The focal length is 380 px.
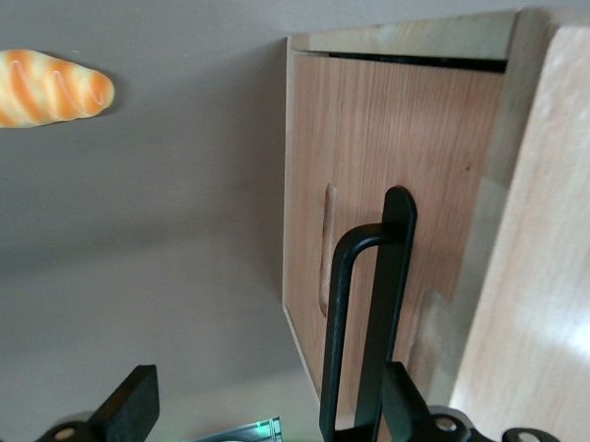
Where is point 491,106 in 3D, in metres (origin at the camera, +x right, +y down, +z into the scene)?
(0.067, -0.039, 0.130)

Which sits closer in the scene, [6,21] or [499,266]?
[499,266]

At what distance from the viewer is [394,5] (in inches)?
15.90

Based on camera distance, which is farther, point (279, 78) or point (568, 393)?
point (279, 78)

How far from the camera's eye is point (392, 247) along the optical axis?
0.201m

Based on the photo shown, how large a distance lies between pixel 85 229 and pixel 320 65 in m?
0.305

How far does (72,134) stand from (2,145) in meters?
0.063

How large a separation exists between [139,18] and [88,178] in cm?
16.6

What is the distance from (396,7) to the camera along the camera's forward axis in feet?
1.328

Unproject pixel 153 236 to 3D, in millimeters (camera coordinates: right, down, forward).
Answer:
(-163, 18, 439)

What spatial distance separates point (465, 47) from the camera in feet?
0.451

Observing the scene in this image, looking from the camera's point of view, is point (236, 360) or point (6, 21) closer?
point (6, 21)

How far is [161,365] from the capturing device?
0.514 m

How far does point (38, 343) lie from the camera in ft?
1.499

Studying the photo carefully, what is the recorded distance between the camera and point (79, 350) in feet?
1.557

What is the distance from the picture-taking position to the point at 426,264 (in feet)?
0.580

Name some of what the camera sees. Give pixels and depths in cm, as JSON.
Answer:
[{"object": "top drawer", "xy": [441, 163], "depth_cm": 16.0}, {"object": "small striped bread roll", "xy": [39, 87], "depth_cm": 32.7}]

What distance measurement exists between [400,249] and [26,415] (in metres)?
0.560
